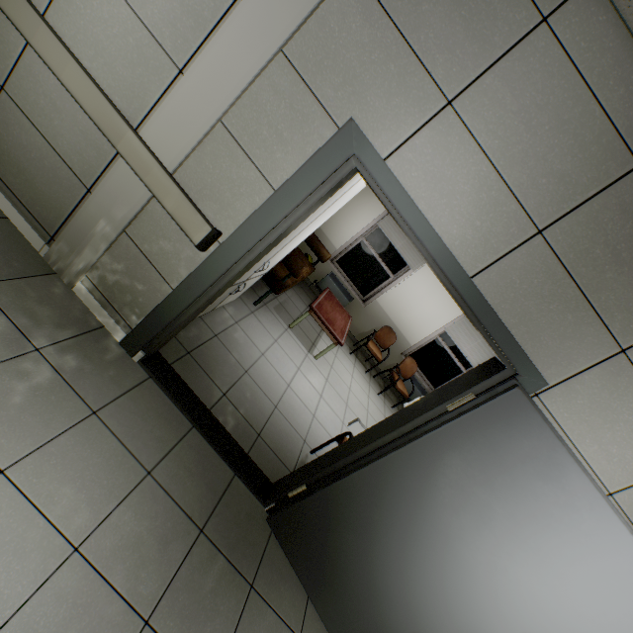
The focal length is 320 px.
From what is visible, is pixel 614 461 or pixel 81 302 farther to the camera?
pixel 81 302

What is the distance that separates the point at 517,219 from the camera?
5.49ft

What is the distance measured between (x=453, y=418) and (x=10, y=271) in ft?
9.72

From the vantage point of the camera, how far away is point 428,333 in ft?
22.7

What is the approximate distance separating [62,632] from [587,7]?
139 inches

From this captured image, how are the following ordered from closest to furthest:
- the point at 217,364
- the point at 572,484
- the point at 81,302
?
1. the point at 572,484
2. the point at 81,302
3. the point at 217,364

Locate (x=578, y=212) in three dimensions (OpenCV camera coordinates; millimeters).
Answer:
(1334, -532, 1614)

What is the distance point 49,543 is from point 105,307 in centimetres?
146

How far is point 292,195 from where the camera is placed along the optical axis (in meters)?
1.84

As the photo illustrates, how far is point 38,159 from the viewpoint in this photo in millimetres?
2119

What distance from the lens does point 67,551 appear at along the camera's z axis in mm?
1479

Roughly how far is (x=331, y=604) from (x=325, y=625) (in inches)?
6.9

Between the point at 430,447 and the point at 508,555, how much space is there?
713 mm

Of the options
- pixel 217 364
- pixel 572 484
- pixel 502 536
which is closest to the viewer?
pixel 572 484

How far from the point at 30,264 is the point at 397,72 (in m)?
2.60

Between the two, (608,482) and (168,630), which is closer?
(168,630)

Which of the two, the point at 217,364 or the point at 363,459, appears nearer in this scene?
the point at 363,459

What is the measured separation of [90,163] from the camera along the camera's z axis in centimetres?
205

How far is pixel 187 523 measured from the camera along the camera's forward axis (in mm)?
1979

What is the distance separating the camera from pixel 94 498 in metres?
1.68

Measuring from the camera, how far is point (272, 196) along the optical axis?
6.12ft

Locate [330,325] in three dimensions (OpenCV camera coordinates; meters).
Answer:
(0.22, 0.15, 4.89)

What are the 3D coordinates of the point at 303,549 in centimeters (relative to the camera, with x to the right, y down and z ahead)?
(-10, 170, 232)
